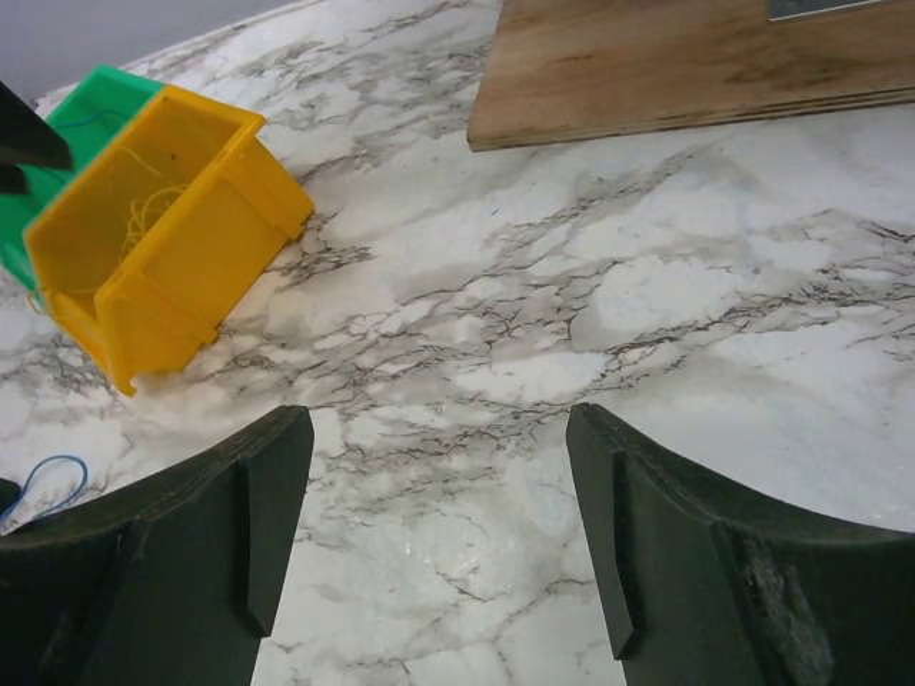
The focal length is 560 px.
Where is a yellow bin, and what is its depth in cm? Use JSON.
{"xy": [169, 225], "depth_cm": 31.6}
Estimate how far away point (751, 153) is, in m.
0.289
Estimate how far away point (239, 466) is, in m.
0.103
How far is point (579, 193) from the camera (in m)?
0.317
